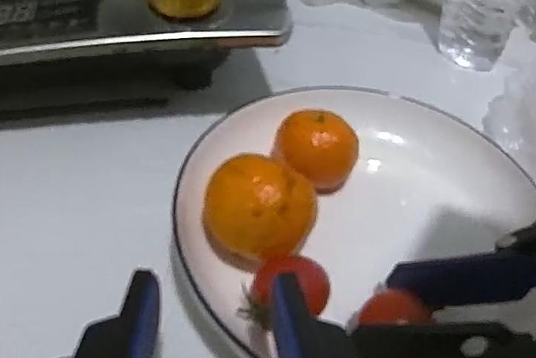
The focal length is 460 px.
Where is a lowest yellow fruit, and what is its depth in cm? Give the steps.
Pixel: (260, 206)
Opposite edges: (206, 187), (310, 231)
Span in pixels = sqrt((310 - 206)^2 + (231 - 187)^2) = 113 px
Actual span: about 4.2 cm
Depth = focal length * actual span / span in pixels = 460 * 4.2 / 113 = 17.1 cm
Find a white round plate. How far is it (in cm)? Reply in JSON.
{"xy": [430, 186], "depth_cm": 22.2}
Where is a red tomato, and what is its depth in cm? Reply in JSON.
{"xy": [389, 304], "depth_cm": 14.4}
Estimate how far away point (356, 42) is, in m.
0.36
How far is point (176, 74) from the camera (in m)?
0.29
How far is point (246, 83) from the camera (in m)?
0.31
